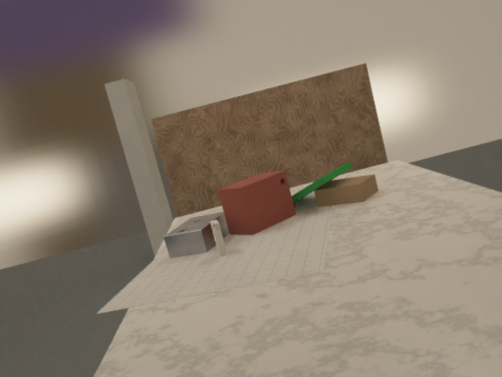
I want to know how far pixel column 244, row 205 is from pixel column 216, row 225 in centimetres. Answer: ~10.9 cm
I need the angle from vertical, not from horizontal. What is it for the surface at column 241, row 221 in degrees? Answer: ~0 deg
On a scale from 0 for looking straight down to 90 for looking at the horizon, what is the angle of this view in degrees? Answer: ~81 deg
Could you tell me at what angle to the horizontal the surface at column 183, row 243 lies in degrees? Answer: ~90 deg
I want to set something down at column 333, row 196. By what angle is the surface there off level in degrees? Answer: ~90 deg
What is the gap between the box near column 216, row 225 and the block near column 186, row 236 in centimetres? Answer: ~2.8 cm
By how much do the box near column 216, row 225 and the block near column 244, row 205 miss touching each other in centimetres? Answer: ~8.0 cm
